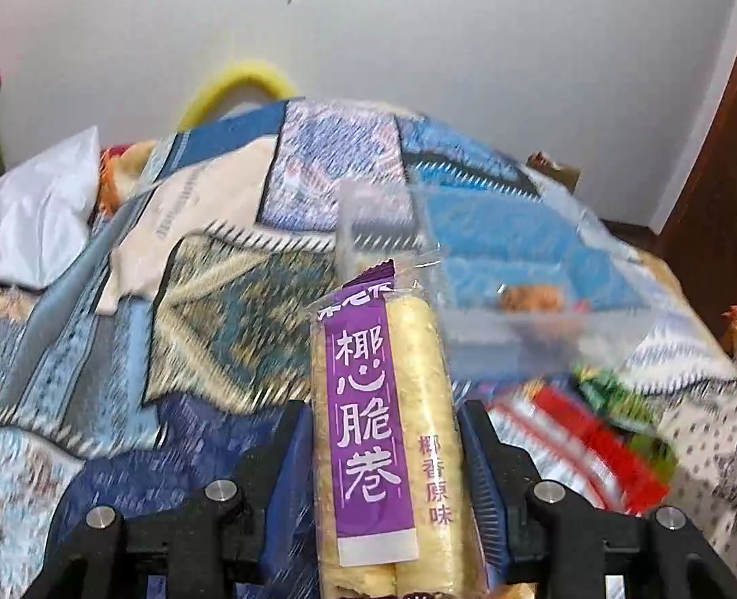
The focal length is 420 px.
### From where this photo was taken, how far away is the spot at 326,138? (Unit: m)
0.523

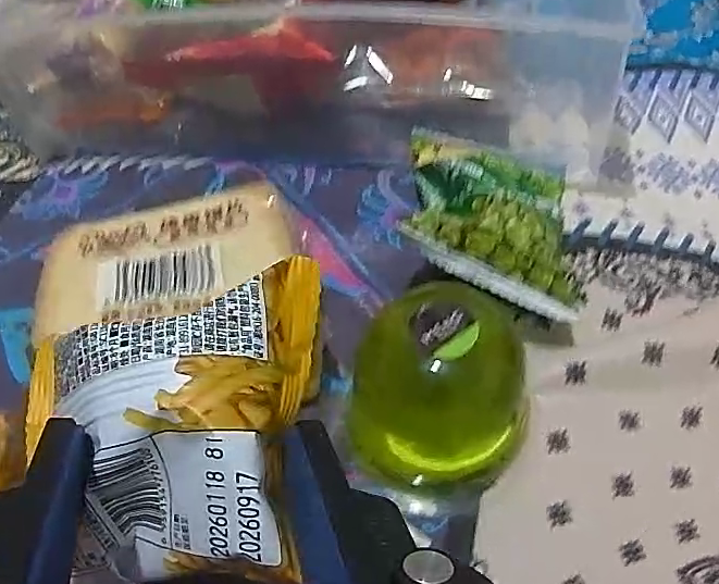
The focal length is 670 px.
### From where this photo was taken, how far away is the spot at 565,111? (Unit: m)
0.220

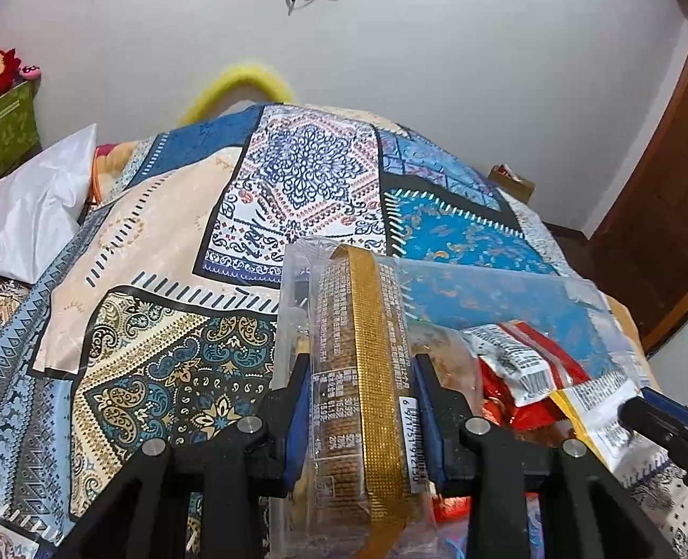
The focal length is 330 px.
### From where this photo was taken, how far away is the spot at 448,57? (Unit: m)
1.003

